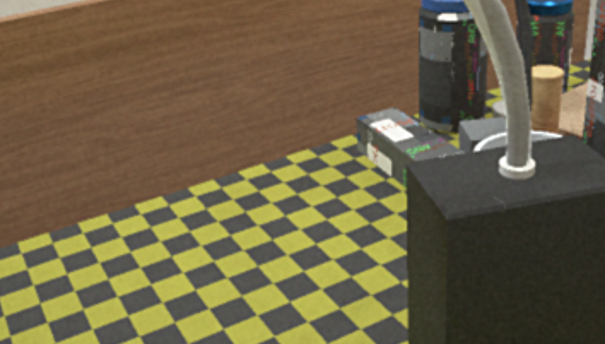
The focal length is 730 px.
I need to know: is the point at <127, 163> nearer the camera than the point at <588, 308> is? No.
Which is closest to the camera between the point at <434, 266> and the point at <74, 283>? The point at <434, 266>.
At what distance from the camera does the point at <597, 91> appear? A rough figure will do. 0.53 meters.
How far are the point at <588, 308> and the point at <434, 266> from each other? A rough figure will do. 0.09 meters.
How far would I have to move to get from the point at <74, 283> to the point at <597, 91> in a straight line? A rough figure will do. 0.43 meters.
From this vantage point, how far off is the point at <21, 163>? A rough figure will do. 0.87 meters.
